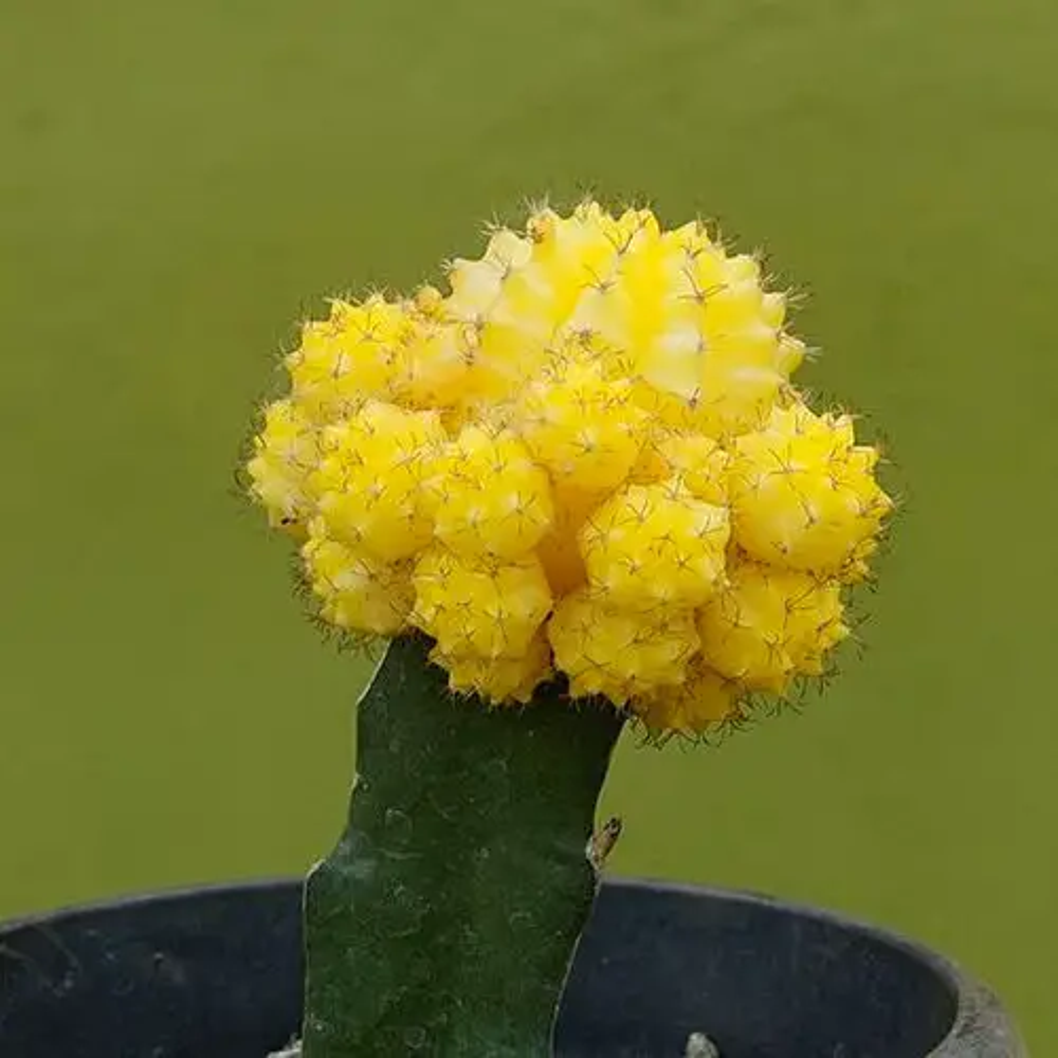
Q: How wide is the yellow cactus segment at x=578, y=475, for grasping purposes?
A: 55 mm
